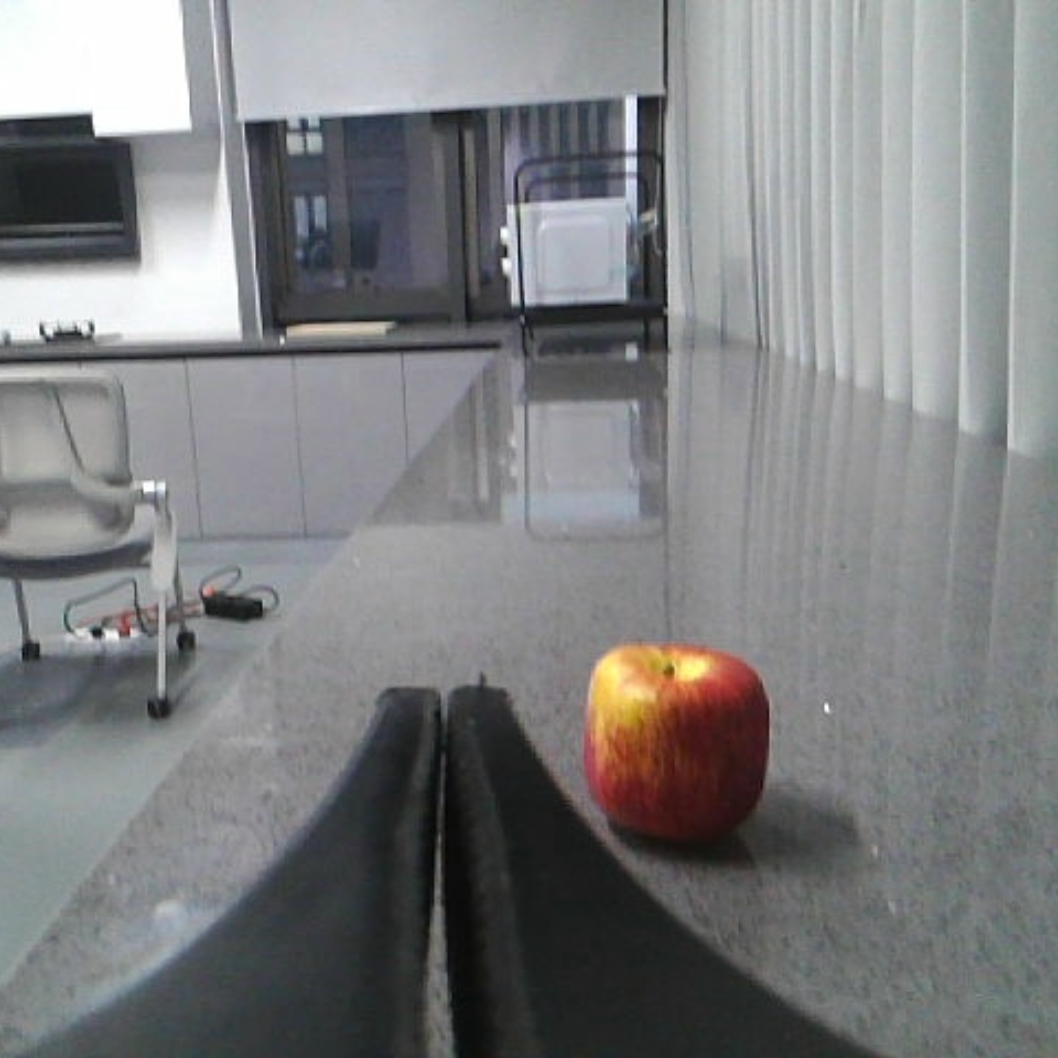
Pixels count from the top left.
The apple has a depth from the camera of fifteen inches.
